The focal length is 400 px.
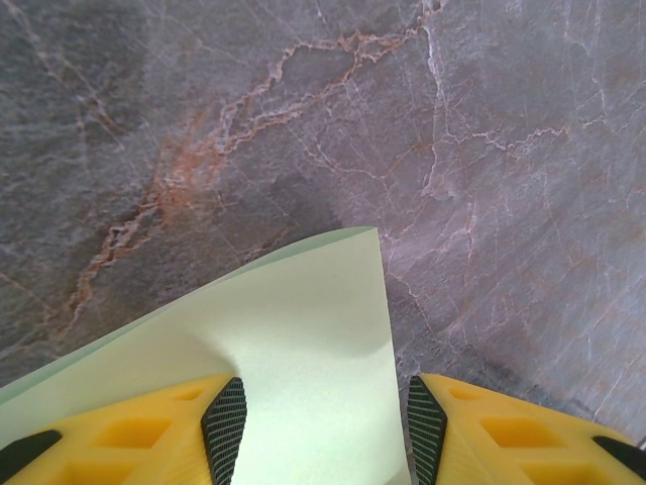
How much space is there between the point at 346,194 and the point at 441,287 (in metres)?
0.05

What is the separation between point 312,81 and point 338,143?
14mm

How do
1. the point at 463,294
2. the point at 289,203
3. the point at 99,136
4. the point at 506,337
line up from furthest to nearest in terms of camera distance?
the point at 506,337
the point at 463,294
the point at 289,203
the point at 99,136

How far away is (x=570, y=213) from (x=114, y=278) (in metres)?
0.16

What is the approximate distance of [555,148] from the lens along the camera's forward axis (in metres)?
0.13

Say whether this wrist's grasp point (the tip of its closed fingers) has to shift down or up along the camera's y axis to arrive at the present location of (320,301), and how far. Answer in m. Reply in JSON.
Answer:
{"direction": "up", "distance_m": 0.021}

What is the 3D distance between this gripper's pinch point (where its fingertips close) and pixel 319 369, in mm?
9

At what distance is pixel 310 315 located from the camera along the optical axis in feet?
0.31

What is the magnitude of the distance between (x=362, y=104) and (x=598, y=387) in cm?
26.1

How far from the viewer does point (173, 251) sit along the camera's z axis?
74 millimetres

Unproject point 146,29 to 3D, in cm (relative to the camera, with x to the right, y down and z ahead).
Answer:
(-2.6, -3.3, 6.0)

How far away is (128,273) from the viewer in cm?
7.1

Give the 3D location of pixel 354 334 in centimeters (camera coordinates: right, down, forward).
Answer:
(1.0, 2.4, 10.6)

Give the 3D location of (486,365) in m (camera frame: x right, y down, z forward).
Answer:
(0.066, 0.048, 0.155)

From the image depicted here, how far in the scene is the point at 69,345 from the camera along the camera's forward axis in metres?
0.07

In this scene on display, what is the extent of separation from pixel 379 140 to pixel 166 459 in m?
0.07

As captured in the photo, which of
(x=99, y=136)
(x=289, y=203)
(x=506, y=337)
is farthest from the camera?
(x=506, y=337)

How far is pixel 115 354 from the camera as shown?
0.242ft

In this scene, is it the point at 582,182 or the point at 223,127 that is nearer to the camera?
the point at 223,127

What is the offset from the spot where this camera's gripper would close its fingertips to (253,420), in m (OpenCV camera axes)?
(-0.017, 0.009, 0.004)

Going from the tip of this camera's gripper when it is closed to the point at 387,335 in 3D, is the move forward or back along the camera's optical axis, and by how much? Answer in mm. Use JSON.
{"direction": "forward", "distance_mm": 20}

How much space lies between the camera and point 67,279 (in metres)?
0.07

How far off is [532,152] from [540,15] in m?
0.04

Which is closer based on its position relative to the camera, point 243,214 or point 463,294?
point 243,214

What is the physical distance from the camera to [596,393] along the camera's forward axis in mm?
248

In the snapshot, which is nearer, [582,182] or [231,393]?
[231,393]

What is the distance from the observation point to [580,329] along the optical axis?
0.649 feet
